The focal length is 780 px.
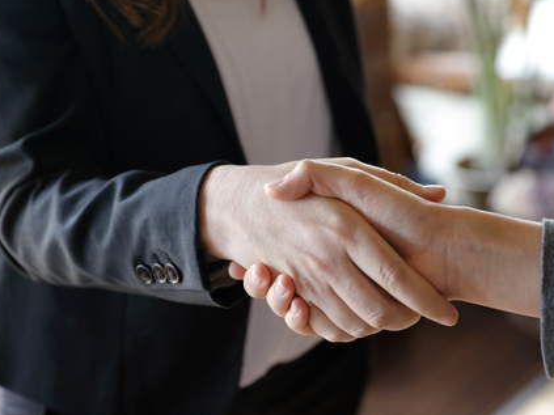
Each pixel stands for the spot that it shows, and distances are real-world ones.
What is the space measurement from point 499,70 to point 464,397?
2.47 feet

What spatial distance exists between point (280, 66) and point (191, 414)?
0.85ft

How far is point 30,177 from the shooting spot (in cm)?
48

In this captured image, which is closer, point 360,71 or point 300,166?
point 300,166

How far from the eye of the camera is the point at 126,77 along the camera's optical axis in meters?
0.47

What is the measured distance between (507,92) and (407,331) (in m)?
0.59

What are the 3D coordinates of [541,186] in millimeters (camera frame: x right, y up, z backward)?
(501, 40, -1447)

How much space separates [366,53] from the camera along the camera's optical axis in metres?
1.50

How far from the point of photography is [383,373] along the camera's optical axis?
1590mm

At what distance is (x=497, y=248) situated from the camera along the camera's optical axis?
0.45m

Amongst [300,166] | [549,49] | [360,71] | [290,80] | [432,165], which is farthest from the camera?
[549,49]

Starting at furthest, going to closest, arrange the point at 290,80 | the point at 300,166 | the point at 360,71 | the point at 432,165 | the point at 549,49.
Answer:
the point at 549,49
the point at 432,165
the point at 360,71
the point at 290,80
the point at 300,166

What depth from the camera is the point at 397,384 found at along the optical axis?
1562 mm

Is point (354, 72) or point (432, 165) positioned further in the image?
point (432, 165)

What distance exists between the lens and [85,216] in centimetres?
48

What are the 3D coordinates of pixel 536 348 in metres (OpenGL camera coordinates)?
(0.54, -0.30, -1.60)

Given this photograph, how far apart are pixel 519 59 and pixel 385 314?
157cm

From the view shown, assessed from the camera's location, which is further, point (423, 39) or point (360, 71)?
point (423, 39)

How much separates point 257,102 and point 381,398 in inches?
44.5

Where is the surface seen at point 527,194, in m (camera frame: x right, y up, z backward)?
(0.47, 0.02, -1.44)

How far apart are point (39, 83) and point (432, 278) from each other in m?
0.25

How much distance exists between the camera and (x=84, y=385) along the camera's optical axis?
0.57m

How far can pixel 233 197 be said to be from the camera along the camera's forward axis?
0.45 m
